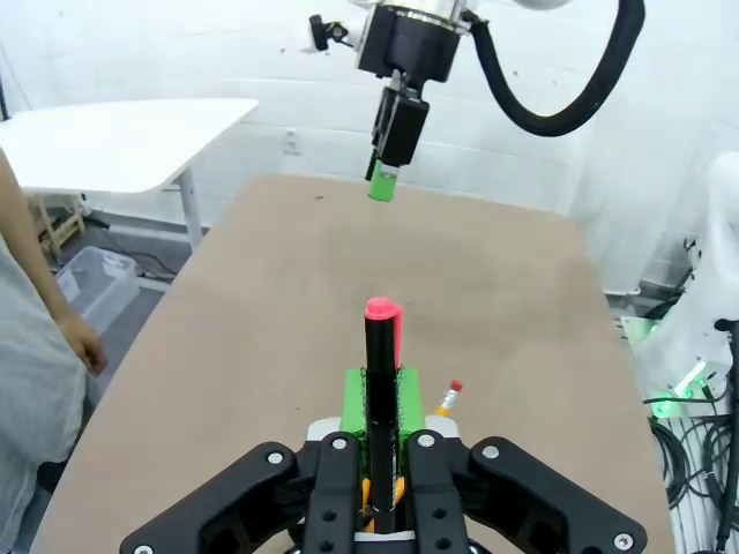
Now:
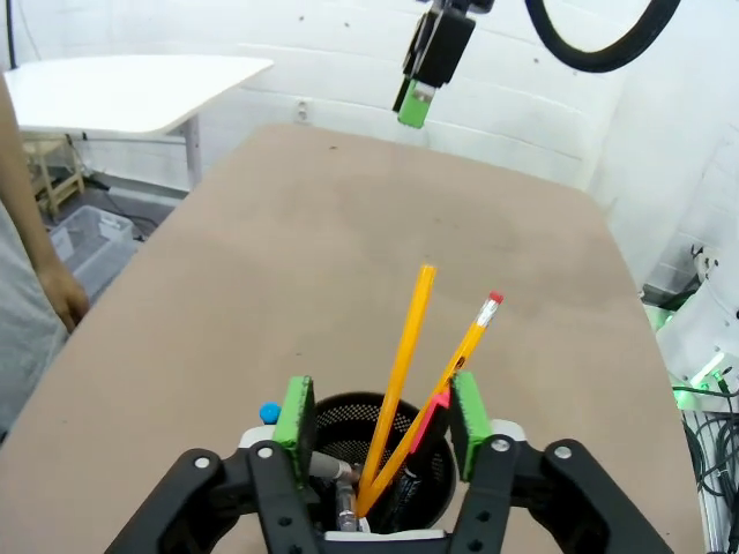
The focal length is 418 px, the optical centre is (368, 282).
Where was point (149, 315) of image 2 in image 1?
[166, 381]
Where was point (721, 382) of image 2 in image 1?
[704, 388]
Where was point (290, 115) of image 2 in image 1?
[280, 145]
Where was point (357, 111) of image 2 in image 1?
[344, 137]
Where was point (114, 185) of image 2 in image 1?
[114, 222]
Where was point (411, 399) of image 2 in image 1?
hidden
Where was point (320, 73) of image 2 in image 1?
[305, 102]
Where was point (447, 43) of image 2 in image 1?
[405, 127]
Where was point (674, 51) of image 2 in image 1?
[652, 50]
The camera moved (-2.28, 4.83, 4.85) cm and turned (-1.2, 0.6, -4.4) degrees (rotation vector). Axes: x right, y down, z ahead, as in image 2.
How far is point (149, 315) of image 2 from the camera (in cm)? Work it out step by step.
Match in image 1: (166, 381)
Lens distortion: too large to triangulate
Depth by eye: about 34.3 cm
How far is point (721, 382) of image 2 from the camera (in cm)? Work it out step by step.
Match in image 1: (704, 388)
Lens distortion: too large to triangulate
Depth by eye: about 48.6 cm
